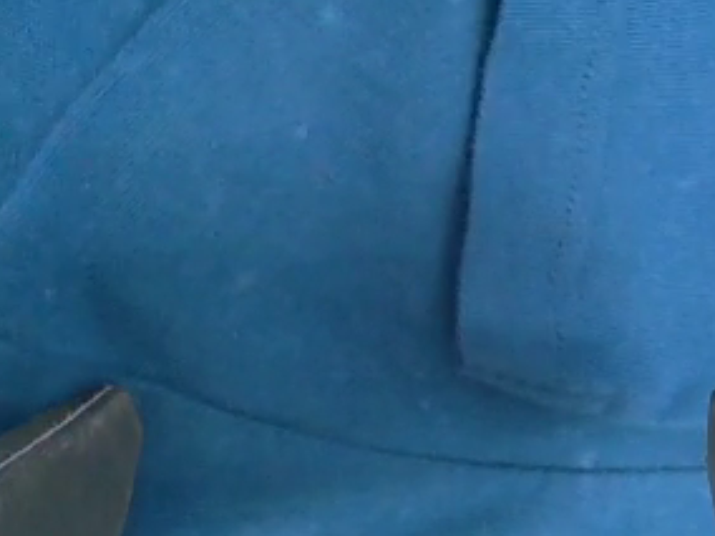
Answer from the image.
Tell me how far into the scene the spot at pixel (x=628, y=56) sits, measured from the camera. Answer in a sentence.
The distance between the camera and the spot at pixel (x=628, y=56) comes out to 161 mm.
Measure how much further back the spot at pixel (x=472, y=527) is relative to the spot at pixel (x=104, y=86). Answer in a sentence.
The depth gap between the spot at pixel (x=104, y=86) and the farther spot at pixel (x=472, y=527) is 26 mm.
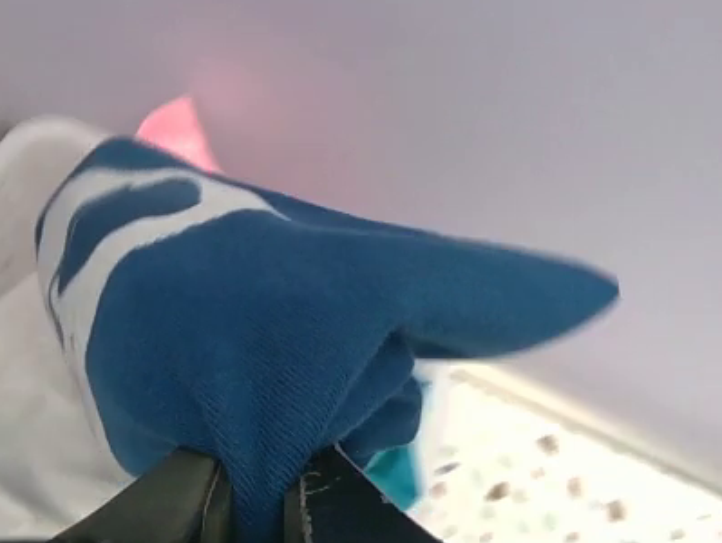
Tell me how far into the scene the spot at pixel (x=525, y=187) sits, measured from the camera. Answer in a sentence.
The distance between the camera and the spot at pixel (x=525, y=187) comes out to 461 mm.
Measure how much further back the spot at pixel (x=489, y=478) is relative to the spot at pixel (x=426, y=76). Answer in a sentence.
The depth gap between the spot at pixel (x=426, y=76) and the farther spot at pixel (x=489, y=478) is 169 mm.
